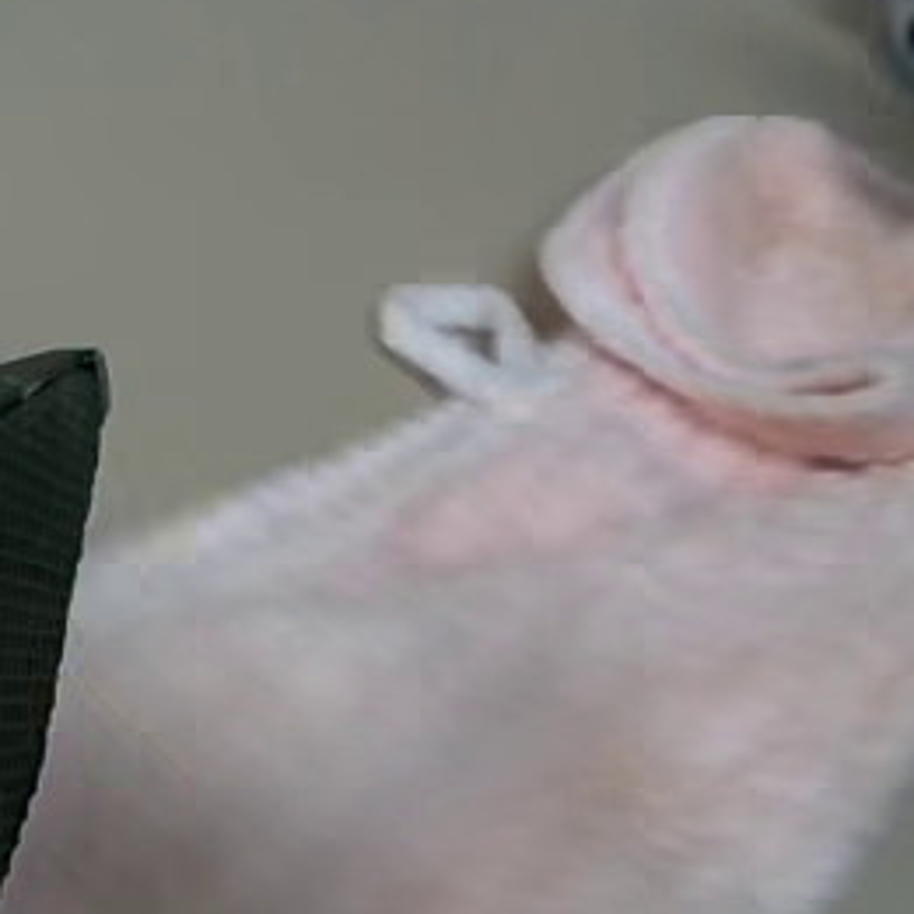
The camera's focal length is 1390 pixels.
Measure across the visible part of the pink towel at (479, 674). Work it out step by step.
Actual size ≈ 12.0 cm
Opposite edges: (217, 505), (829, 899)
Apparent size = √((829 − 217)² + (899 − 505)²) = 728 px
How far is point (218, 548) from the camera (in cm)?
24.3
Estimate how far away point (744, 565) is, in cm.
25.3
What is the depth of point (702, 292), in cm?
31.8
